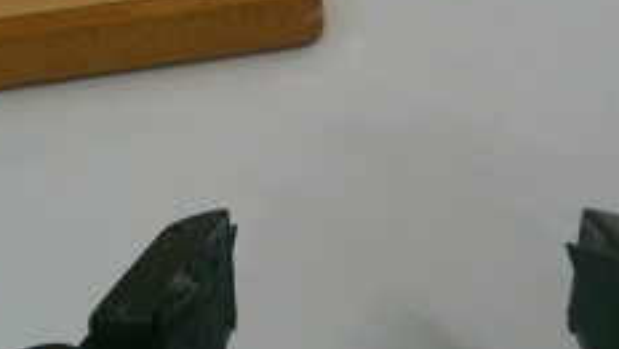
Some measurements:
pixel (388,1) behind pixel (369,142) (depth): 42 millimeters
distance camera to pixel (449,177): 162 millimeters
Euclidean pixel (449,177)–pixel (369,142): 27 millimeters
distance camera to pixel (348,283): 145 millimeters
